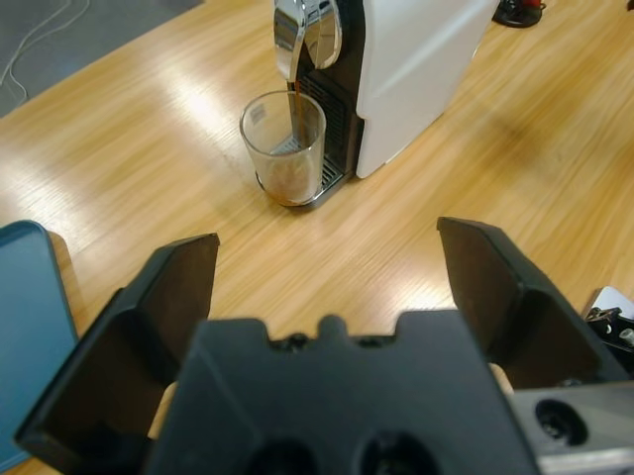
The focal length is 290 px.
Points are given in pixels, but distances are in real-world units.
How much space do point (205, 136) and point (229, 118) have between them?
4.0 cm

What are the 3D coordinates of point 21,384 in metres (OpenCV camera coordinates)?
(-0.282, 0.120, 0.264)

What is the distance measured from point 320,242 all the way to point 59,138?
0.36 m

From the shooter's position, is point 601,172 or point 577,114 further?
point 577,114

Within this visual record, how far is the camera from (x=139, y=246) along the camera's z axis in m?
0.32

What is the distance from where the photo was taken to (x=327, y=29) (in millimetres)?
192

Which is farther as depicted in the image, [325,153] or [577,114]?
[577,114]

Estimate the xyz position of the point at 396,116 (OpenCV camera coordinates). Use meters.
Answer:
(0.072, -0.139, 0.290)

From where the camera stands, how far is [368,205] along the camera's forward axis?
0.34 m

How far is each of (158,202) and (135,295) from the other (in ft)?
1.00

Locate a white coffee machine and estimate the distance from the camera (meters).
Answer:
(416, 69), 0.253 meters

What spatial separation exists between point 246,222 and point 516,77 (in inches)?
17.31

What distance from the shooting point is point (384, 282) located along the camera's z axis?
0.31 meters

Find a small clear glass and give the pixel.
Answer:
(284,148)

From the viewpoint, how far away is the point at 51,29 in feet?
5.19

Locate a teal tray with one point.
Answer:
(25,328)

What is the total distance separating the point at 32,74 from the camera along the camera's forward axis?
4.741 ft

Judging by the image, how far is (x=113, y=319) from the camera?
0.229 feet

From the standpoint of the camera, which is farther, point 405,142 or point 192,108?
point 192,108

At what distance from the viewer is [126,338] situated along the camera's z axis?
7.3cm
